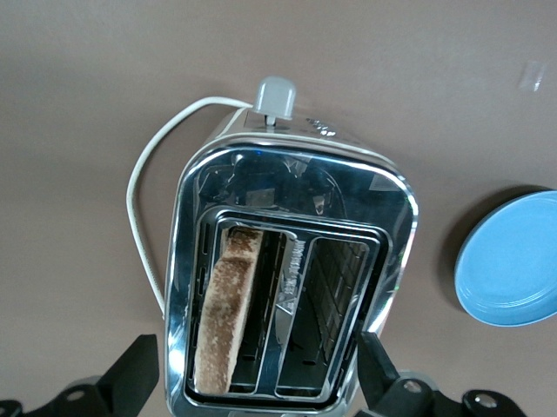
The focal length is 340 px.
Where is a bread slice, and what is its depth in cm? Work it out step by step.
Position in the image: (231, 282)
Endpoints: (203, 306), (246, 315)
Apparent size = sqrt((246 - 203)**2 + (315 - 306)**2) = 44 px
Real size ~ 2.3 cm
Distance = focal length * real size / apparent size = 340 * 2.3 / 44 = 17.8 cm
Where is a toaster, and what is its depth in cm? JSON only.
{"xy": [332, 204], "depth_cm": 19.7}
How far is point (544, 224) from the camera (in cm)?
41.9
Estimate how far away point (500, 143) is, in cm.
38.3
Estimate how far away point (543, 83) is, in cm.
36.0
